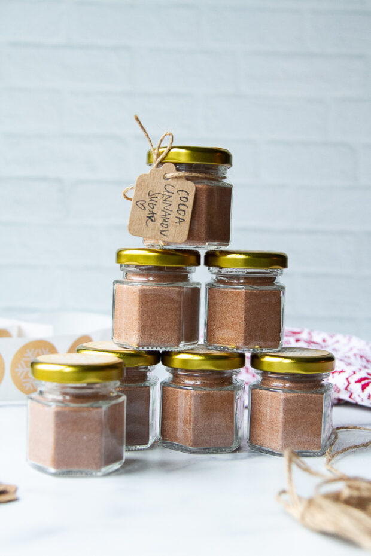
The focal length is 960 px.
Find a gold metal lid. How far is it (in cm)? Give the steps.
Pixel: (77, 367)
Opposite edges: (30, 367), (124, 369)
Size in the image = √((124 - 30)² + (369 - 367)²) = 94 px
Real size ≈ 4.4 cm
Depth = focal length · real size / size in the image = 960 · 4.4 / 94 = 44.9 cm
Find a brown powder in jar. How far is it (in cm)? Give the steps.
Pixel: (76, 436)
Opposite edges: (28, 435), (124, 436)
Size in the image = √((124 - 28)² + (436 - 435)²) = 96 px
Real size ≈ 4.5 cm
Depth = focal length · real size / size in the image = 960 · 4.5 / 96 = 45.0 cm
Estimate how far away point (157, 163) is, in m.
0.511
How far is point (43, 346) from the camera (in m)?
0.591
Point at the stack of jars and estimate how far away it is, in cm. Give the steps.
Pixel: (225, 336)
Opposite edges: (149, 152), (254, 448)
Size in the image = √((254 - 149)² + (448 - 152)²) = 314 px
Real size ≈ 16.5 cm
Depth = focal length · real size / size in the image = 960 · 16.5 / 314 = 50.4 cm
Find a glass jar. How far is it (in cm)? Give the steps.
Pixel: (76, 414)
Opposite edges: (75, 475), (77, 353)
Size in the image = √((77 - 75)² + (475 - 353)²) = 122 px
Real size ≈ 5.7 cm
Depth = focal length · real size / size in the image = 960 · 5.7 / 122 = 44.9 cm
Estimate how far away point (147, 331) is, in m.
0.499
